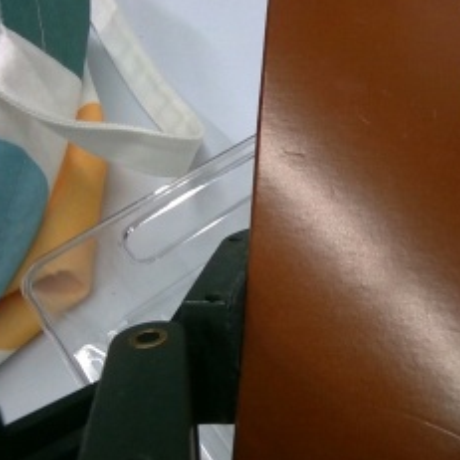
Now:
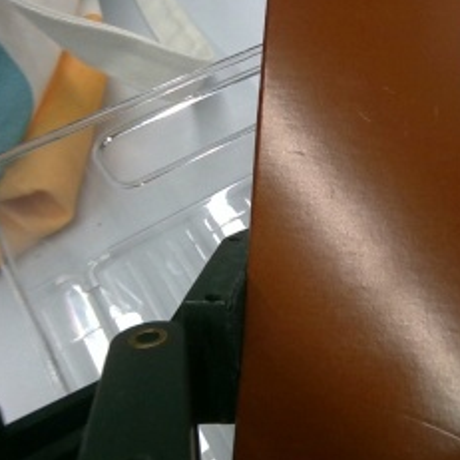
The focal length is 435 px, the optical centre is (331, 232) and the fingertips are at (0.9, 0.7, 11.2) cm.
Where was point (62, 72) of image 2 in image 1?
[70, 161]
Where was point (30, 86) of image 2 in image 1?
[46, 179]
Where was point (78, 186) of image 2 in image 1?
[93, 262]
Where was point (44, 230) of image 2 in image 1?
[65, 304]
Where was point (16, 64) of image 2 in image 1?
[35, 163]
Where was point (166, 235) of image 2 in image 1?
[178, 301]
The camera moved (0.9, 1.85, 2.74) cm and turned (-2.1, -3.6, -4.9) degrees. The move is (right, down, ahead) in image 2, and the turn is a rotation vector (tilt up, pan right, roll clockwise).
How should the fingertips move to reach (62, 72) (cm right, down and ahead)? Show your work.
Match in image 1: (70, 161)
Lens distortion: small
With the camera's turn undone = (70, 161) rotated by (2.1, 3.6, 4.9) degrees = (111, 127)
Parallax in y = 127 - 72 = 55 px
Pixels from centre = 127 - 232 = -105 px
Depth = (focal length · move down - pixels from centre · move ahead) / parallax = (435 · 1.85 - (-105) · 2.74) / 55 = (804.75 - (-287.7)) / 55 = 1092.45 / 55 = 19.9 cm
Right of the camera ≈ -12.5 cm
Down from the camera ≈ -7.4 cm
From the fingertips = (right, down, depth) - fingertips = (-12.5, -7.4, 19.9) - (0.9, 0.7, 11.2) = (-13.4, -8.1, 8.7) cm
Between the fingers? no
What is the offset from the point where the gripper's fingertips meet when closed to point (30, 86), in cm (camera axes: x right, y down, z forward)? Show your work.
Match in image 1: (46, 179)
Lens distortion: small
With the camera's turn undone = (46, 179) rotated by (2.1, 3.6, 4.9) degrees = (88, 143)
Parallax in x = 88 - 30 = 58 px
Pixels from centre = 88 - 331 = -243 px
Depth = (focal length · move right - pixels from centre · move ahead) / parallax = (435 · 0.9 - (-243) · 2.74) / 58 = (391.5 - (-665.82)) / 58 = 1057.32 / 58 = 18.2 cm
Right of the camera = (x - centre x) · depth / focal length = (30 - 331) · 18.2 / 435 = -12.6 cm
Down from the camera = (y - centre y) · depth / focal length = (86 - 232) · 18.2 / 435 = -6.1 cm
From the fingertips = (right, down, depth) - fingertips = (-12.6, -6.1, 18.2) - (0.9, 0.7, 11.2) = (-13.5, -6.8, 7.0) cm
Between the fingers? no
